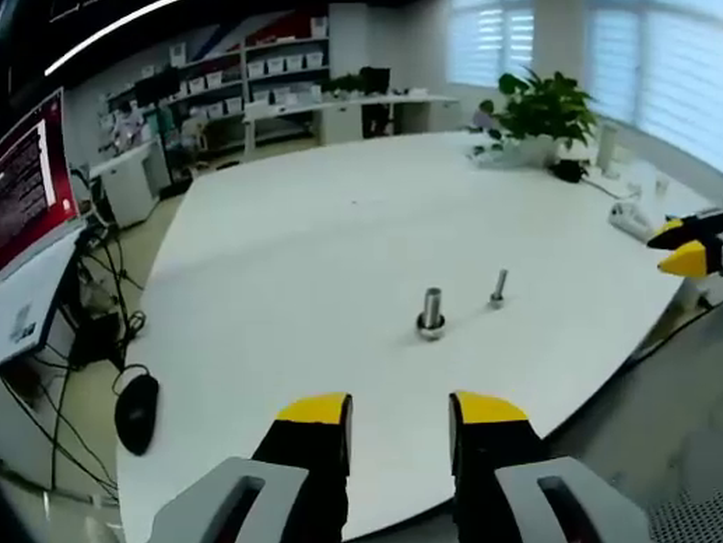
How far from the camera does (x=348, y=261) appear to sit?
497mm

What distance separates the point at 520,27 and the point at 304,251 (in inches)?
135.15

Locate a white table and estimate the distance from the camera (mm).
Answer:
(294, 244), 554 mm

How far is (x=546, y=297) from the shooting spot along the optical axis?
38.2 centimetres

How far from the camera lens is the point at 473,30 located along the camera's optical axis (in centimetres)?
265.7

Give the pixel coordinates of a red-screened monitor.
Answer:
(25, 181)

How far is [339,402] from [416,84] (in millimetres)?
5326

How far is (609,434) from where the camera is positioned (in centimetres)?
20.0

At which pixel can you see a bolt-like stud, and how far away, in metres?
[498, 288], 0.376 metres

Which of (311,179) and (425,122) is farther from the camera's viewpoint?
(425,122)

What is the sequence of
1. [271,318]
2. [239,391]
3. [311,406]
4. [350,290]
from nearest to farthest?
[311,406] < [239,391] < [271,318] < [350,290]

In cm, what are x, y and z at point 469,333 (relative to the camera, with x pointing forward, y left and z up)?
(35.2, -13.5, -8.0)

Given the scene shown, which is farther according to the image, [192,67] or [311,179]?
[192,67]

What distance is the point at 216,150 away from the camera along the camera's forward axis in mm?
4193

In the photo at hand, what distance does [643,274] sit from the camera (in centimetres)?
38.5

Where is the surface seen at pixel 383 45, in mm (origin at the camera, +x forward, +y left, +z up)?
(4232, -275, 4098)

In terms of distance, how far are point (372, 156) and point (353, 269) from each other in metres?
0.642

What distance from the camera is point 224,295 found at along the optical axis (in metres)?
0.451

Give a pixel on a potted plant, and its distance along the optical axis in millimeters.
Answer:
(546, 104), 697 millimeters

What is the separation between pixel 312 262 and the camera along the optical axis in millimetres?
502

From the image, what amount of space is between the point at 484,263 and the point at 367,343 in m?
0.245
